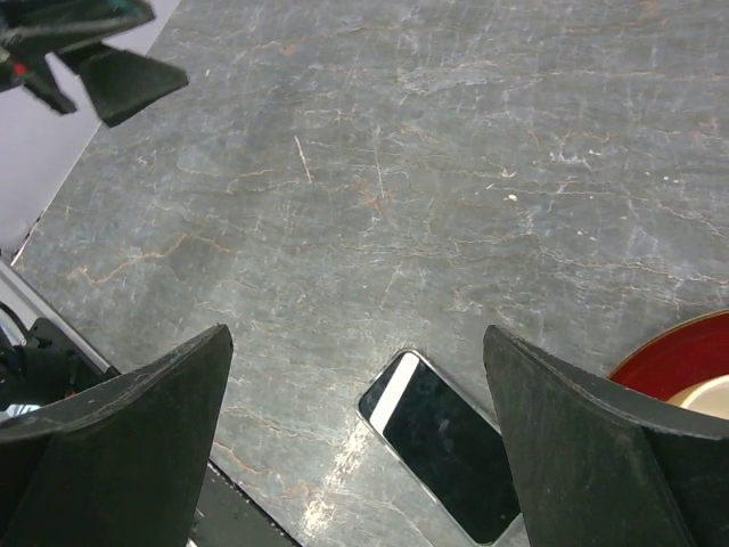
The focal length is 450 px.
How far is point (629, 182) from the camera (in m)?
0.361
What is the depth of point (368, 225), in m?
0.439
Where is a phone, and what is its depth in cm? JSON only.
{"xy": [449, 445], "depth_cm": 34.4}
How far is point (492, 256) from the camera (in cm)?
38.5
